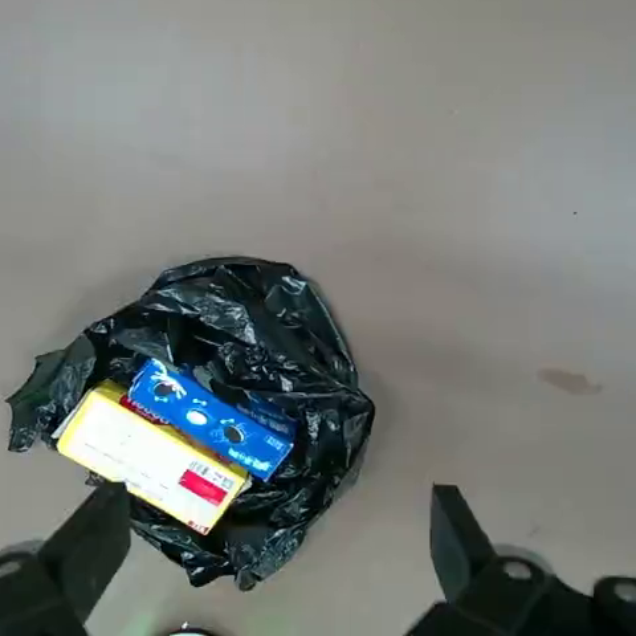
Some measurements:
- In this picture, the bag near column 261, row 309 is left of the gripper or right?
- left
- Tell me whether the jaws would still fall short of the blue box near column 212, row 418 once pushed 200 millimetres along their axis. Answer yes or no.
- Yes
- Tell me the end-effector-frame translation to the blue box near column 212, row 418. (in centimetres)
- The fingertips will meet the blue box near column 212, row 418 after a gripper-frame move of 10.0 centimetres left, 9.6 centimetres down and 37.6 centimetres forward.
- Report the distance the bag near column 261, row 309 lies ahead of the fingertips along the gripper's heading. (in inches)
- The bag near column 261, row 309 is 13.1 inches ahead.
